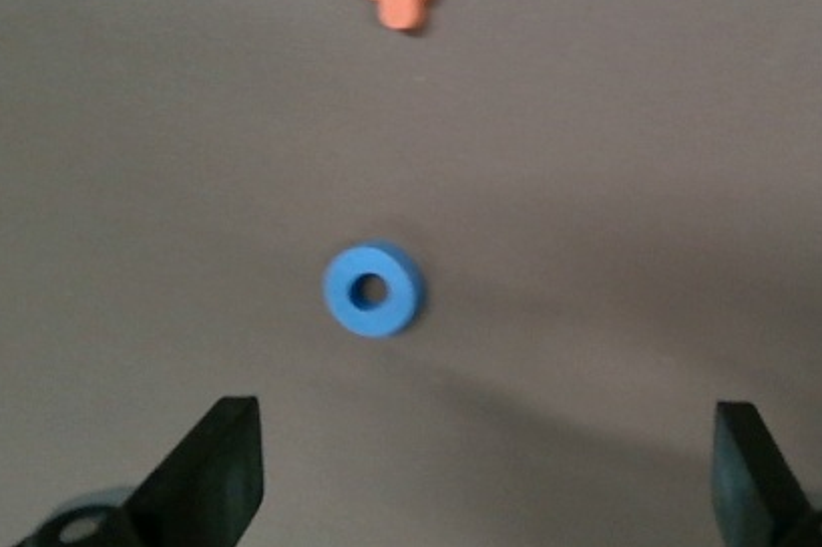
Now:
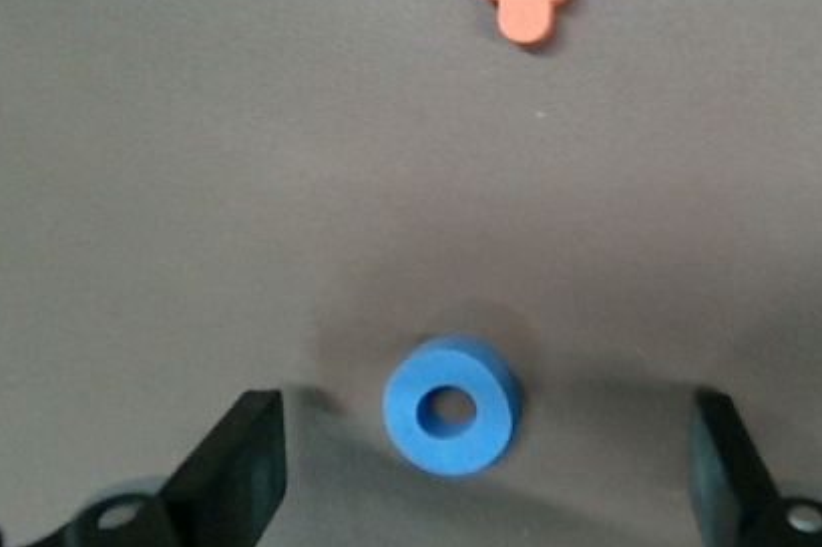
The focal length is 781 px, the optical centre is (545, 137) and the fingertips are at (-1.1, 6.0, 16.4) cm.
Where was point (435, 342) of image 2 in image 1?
[359, 244]
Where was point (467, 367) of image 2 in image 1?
[383, 261]
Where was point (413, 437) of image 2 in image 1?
[344, 309]
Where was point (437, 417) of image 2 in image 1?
[362, 295]
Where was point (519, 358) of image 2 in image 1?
[422, 254]
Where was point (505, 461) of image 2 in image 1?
[415, 325]
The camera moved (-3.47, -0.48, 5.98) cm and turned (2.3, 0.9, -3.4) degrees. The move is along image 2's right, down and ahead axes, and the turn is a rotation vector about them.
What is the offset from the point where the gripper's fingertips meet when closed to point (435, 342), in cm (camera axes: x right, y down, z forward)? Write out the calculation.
Same point in image 1: (359, 244)
Lens distortion: small
Corrected for the turn = (359, 244) rotated by (-2.3, -0.9, 3.4) degrees = (338, 265)
Disparity in x = 338 - 435 = -97 px
Pixels from centre = 338 - 545 = -207 px
Depth = (focal length * move right - pixels from centre * move ahead) / disparity = (781 * (-3.47) - (-207) * 5.98) / (-97) = (-2710.07 - (-1237.86)) / (-97) = -1472.21 / (-97) = 15.2 cm
Right of the camera = (x - centre x) * depth / focal length = (435 - 545) * 15.2 / 781 = -2.1 cm
Down from the camera = (y - centre y) * depth / focal length = (342 - 137) * 15.2 / 781 = 4.0 cm
From the fingertips = (right, down, depth) - fingertips = (-2.1, 4.0, 15.2) - (-1.1, 6.0, 16.4) = (-1.0, -2.0, -1.2) cm
Would closing now pinch that exact spot? no
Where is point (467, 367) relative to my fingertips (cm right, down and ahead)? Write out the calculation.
Same point in image 1: (383, 261)
Lens distortion: small
Corrected for the turn = (383, 261) rotated by (-2.3, -0.9, 3.4) degrees = (361, 284)
Disparity in x = 361 - 467 = -106 px
Pixels from centre = 361 - 545 = -184 px
Depth = (focal length * move right - pixels from centre * move ahead) / disparity = (781 * (-3.47) - (-184) * 5.98) / (-106) = (-2710.07 - (-1100.32)) / (-106) = -1609.75 / (-106) = 15.2 cm
Right of the camera = (x - centre x) * depth / focal length = (467 - 545) * 15.2 / 781 = -1.5 cm
Down from the camera = (y - centre y) * depth / focal length = (367 - 137) * 15.2 / 781 = 4.5 cm
From the fingertips = (right, down, depth) - fingertips = (-1.5, 4.5, 15.2) - (-1.1, 6.0, 16.4) = (-0.4, -1.5, -1.2) cm
Would closing now pinch that exact spot? maybe
